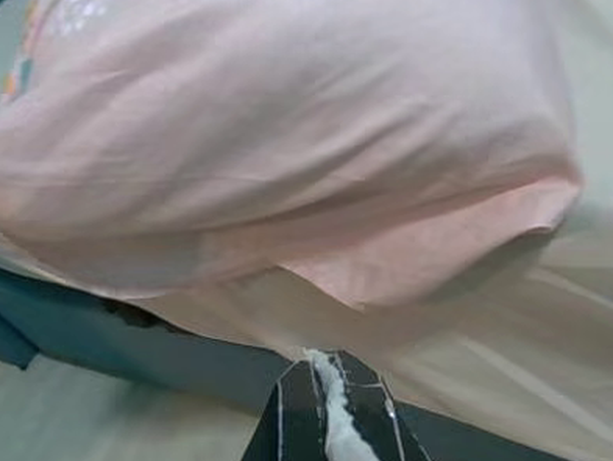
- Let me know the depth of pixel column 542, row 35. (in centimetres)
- 35.9 centimetres, roughly.
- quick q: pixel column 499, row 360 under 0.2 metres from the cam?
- No.
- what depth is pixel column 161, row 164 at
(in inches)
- Maybe 14.4 inches.
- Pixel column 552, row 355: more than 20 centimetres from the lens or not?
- Yes.
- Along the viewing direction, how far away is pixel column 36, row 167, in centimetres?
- 36.9 centimetres from the camera.
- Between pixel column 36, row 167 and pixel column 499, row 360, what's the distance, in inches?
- It comes to 13.2 inches.
